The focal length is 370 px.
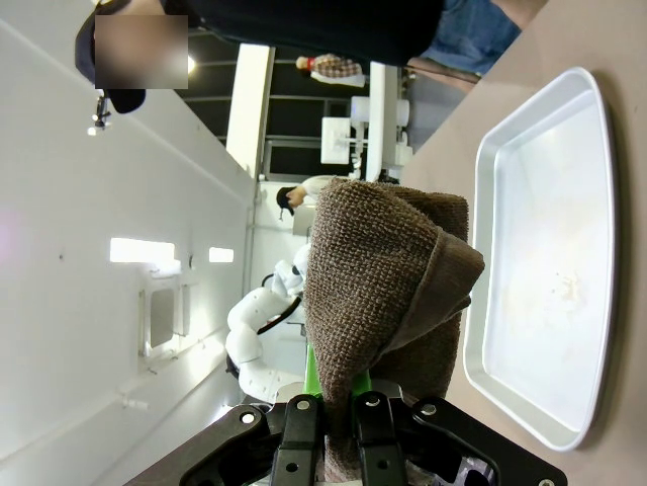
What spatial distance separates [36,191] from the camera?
1.571 metres

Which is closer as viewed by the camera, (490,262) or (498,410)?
(498,410)

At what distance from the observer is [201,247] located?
403.6 cm

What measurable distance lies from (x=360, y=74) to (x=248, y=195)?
2442mm

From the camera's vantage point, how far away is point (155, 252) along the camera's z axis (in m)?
3.000

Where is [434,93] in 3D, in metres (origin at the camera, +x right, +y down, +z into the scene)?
(1.096, -1.549, 3.346)

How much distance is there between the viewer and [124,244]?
252.6 cm

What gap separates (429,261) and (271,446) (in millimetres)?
71

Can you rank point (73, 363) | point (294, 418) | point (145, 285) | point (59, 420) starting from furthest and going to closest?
point (145, 285), point (73, 363), point (59, 420), point (294, 418)

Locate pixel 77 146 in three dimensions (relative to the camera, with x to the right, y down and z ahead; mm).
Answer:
(-1541, -644, 1883)

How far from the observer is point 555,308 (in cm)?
33.3

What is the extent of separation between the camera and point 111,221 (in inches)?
92.23

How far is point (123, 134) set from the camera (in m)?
2.390

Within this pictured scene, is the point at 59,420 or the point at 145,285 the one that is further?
the point at 145,285

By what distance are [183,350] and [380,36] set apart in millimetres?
3635

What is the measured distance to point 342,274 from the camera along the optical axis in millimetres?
114

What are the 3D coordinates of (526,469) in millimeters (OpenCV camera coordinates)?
(47, 51, 66)

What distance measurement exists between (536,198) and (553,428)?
259 mm

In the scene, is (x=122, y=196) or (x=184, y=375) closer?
(x=122, y=196)

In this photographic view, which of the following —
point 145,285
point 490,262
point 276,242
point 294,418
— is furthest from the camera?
point 276,242

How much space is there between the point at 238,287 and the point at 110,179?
3232mm

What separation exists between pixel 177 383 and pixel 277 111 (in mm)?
4437

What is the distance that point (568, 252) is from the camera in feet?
1.040
